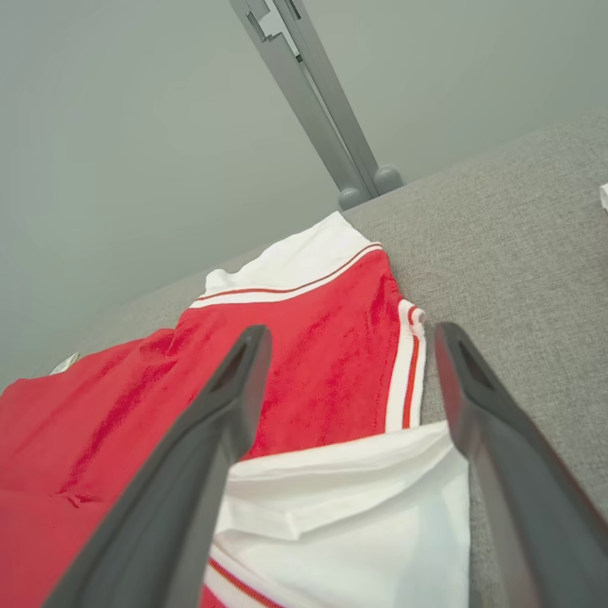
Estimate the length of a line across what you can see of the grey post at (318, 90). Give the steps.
Real size ≈ 6.8 cm
Opposite edges: (290, 106), (338, 80)
Size in the image = √((338 − 290)² + (106 − 80)²) = 55 px
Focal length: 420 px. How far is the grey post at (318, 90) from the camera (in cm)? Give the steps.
Depth = focal length × real size / size in the image = 420 × 6.8 / 55 = 51.9 cm
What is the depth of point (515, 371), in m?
0.174
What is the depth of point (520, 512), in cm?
6.3
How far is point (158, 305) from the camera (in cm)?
37.1
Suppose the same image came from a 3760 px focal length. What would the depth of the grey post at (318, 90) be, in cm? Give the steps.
Depth = focal length × real size / size in the image = 3760 × 6.8 / 55 = 464.9 cm
